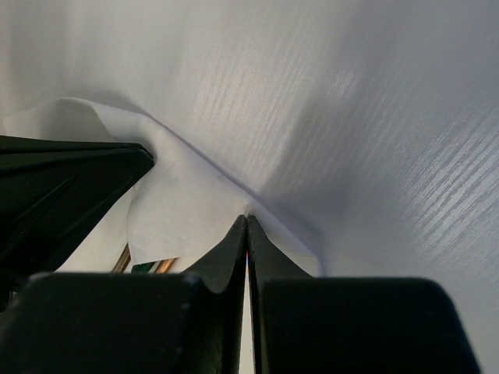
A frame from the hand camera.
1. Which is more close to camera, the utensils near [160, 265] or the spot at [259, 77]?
The spot at [259, 77]
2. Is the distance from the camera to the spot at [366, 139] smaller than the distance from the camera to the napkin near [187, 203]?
Yes
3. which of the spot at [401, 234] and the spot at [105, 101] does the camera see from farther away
The spot at [105, 101]
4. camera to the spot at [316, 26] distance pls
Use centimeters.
11.7 centimeters
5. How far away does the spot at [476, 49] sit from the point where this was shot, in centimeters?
10.1 centimeters
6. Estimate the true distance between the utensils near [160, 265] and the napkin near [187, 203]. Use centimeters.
4.7 centimeters
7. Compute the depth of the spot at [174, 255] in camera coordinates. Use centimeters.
17.2 centimeters
